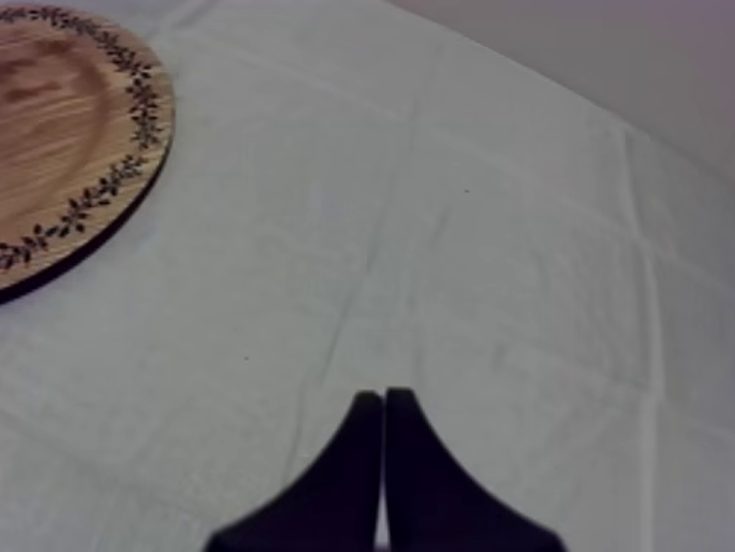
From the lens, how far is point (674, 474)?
12.53 inches

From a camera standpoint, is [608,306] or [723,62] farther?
[723,62]

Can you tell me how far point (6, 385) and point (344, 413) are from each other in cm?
16.8

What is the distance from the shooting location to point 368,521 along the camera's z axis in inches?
2.81

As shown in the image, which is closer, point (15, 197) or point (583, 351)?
point (15, 197)

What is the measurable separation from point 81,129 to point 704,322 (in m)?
0.499

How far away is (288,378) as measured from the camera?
0.918ft

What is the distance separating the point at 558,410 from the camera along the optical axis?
323 millimetres

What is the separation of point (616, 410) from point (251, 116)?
12.57 inches

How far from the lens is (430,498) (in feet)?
0.234

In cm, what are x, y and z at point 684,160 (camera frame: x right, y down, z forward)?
(36.7, -13.6, 58.2)

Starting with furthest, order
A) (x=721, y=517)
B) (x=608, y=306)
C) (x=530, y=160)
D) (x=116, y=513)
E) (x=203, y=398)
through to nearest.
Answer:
(x=530, y=160) → (x=608, y=306) → (x=721, y=517) → (x=203, y=398) → (x=116, y=513)

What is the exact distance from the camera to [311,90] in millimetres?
429

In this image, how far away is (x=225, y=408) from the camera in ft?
0.855

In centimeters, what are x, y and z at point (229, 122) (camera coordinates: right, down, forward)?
(-9.7, -10.6, 38.0)

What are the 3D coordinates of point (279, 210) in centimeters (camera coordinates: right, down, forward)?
(-5.4, -4.0, 34.5)

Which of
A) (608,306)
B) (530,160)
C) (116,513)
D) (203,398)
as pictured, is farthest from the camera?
(530,160)

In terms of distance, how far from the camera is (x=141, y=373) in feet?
0.842

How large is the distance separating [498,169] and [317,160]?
151 millimetres

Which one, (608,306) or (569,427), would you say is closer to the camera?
(569,427)

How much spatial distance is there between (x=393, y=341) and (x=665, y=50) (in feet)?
1.520

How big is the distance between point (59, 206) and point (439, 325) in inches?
9.09

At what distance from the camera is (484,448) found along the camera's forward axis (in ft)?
0.964
